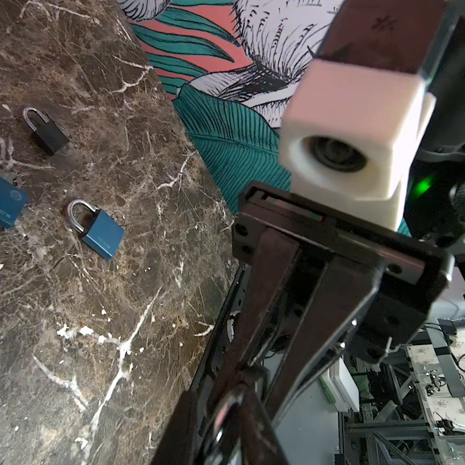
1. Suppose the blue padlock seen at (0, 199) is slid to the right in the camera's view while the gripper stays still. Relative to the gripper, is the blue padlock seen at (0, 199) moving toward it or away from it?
toward it
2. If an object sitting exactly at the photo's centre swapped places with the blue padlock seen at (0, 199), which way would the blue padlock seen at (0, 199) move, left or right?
right
